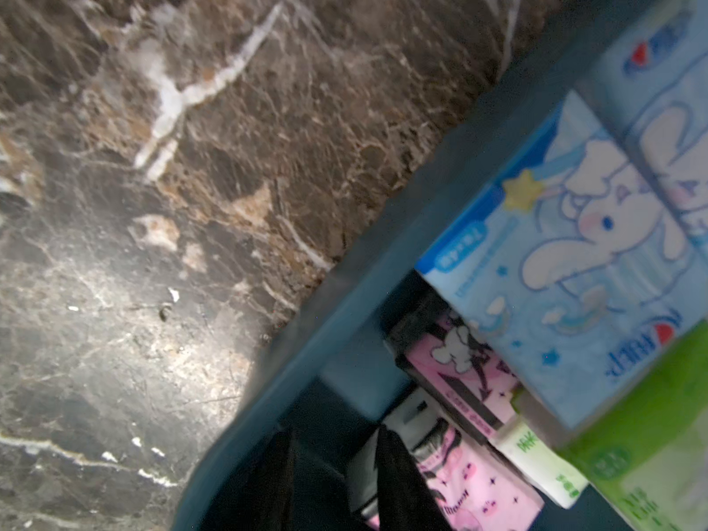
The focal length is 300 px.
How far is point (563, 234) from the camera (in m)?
0.067
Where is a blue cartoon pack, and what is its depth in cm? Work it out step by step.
Location: (567, 266)
Edges: (488, 341), (653, 190)
Size in the image = sqrt((653 - 488)^2 + (341 - 190)^2) = 224 px
Real size ≈ 4.9 cm
Distance = focal length * real size / size in the image = 300 * 4.9 / 224 = 6.6 cm
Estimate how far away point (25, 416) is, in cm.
11.6
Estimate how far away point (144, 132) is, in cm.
10.0
